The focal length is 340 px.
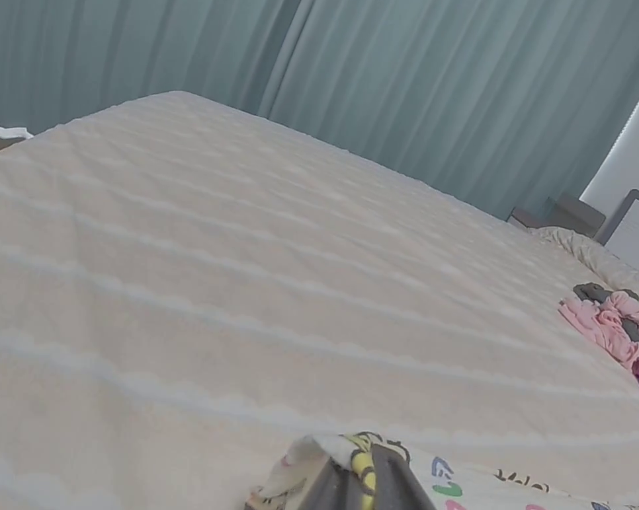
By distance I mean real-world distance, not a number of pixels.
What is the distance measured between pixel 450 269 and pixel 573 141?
1576 millimetres

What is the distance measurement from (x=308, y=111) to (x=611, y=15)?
1579mm

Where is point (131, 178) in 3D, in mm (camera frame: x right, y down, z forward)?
(-234, -95, 403)

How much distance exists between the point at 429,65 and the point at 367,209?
1.027 metres

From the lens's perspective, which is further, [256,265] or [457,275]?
[457,275]

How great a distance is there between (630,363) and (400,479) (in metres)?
0.692

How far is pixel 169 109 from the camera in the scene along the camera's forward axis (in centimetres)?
76.9

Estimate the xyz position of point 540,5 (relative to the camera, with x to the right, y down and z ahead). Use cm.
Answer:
(93.2, -113.0, 112.7)

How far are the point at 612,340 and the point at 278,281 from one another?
2.114ft

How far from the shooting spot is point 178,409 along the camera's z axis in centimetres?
18.2

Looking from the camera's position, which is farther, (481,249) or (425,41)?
(425,41)

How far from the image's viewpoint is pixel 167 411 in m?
0.177

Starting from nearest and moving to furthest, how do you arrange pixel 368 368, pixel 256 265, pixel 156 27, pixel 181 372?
pixel 181 372 < pixel 368 368 < pixel 256 265 < pixel 156 27

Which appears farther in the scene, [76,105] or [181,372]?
[76,105]

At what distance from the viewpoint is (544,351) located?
1.337ft

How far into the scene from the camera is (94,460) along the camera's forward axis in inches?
5.41

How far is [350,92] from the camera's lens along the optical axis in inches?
52.16

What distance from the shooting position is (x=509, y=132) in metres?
1.446

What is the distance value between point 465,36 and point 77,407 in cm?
162.3

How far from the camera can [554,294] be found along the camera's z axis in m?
0.669

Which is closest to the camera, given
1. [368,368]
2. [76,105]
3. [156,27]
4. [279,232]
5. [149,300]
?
[149,300]

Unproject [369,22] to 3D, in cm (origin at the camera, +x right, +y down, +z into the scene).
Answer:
(17.1, -91.0, 119.0)

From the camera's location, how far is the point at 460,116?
1391 millimetres
